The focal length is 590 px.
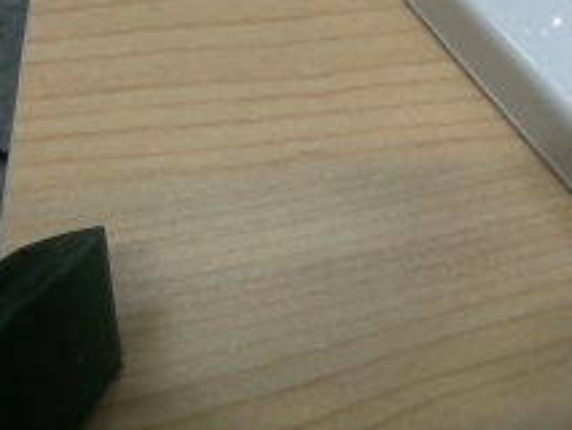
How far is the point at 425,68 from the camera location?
12.4 centimetres

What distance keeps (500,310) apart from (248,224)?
4.9cm

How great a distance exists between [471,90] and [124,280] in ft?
0.260

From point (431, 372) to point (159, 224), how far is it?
5.6 cm

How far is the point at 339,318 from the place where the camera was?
0.102m

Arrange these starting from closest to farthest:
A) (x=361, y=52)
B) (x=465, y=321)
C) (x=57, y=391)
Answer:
(x=57, y=391), (x=465, y=321), (x=361, y=52)

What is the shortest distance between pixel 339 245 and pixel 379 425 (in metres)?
0.033

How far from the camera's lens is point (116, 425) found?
97mm

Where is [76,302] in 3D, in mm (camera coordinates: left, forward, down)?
(27, 78, 11)

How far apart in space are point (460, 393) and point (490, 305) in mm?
17

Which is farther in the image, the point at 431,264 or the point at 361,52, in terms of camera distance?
the point at 361,52

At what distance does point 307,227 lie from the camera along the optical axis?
0.110 metres

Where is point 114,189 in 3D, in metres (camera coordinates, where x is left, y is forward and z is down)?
(0.033, 0.117, -0.005)

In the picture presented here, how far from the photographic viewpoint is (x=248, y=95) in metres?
0.124

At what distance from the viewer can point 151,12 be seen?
0.448ft

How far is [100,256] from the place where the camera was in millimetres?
83

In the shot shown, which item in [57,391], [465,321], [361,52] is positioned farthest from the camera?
[361,52]

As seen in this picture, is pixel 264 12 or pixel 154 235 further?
pixel 264 12

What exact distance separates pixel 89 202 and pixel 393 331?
0.062 metres

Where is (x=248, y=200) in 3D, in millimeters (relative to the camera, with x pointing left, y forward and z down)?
(7, 113, -3)

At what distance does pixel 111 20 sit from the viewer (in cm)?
13.6

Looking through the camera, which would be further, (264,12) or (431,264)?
(264,12)

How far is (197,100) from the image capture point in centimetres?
12.5
